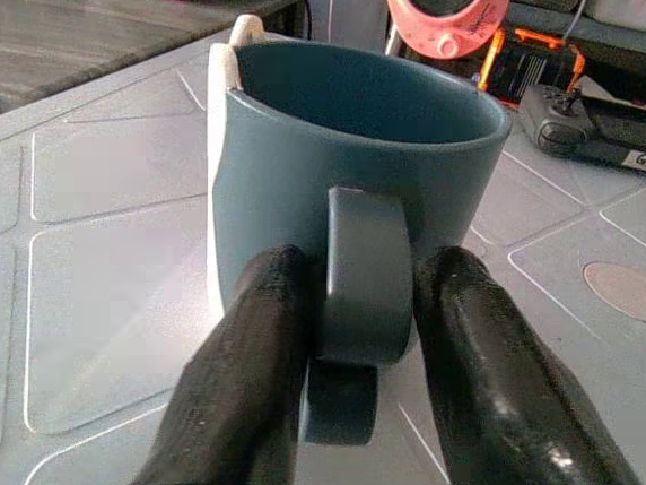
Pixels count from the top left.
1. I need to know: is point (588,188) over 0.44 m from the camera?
No.
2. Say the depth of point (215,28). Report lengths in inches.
It's roughly 20.3 in from the lens.
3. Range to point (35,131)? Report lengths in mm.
Estimated at 256 mm.
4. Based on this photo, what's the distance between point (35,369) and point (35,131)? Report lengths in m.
Straight line: 0.177 m.
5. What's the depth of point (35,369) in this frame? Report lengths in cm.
Looks like 13.3 cm.
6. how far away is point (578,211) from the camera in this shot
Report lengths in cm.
28.2 cm, roughly.
